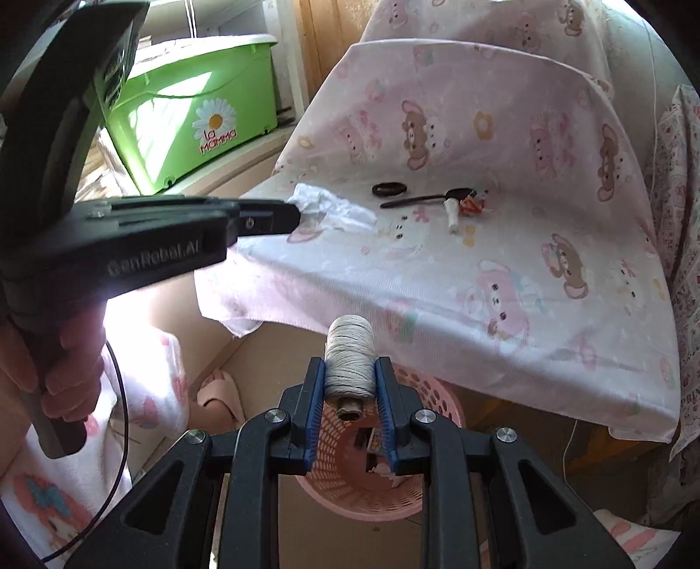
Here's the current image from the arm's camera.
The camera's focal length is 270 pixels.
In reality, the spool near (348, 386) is 2.1 cm wide.
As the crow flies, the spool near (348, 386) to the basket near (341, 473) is 46.8 cm.
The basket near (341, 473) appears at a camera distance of 44.9 cm.
